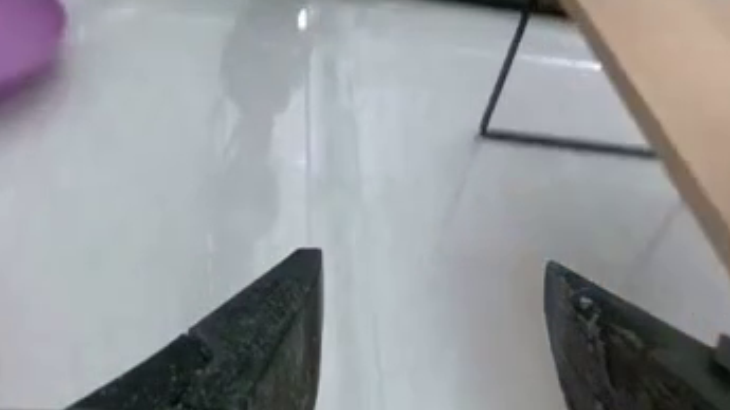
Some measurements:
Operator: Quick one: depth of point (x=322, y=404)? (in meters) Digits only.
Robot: 0.339
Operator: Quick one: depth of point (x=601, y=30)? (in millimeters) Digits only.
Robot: 369
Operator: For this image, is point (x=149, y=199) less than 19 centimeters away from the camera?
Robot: Nope
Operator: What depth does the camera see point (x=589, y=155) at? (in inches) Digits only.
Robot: 21.2
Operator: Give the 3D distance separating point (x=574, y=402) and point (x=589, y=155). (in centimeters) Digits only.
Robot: 47.1
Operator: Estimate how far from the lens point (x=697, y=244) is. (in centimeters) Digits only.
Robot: 48.6
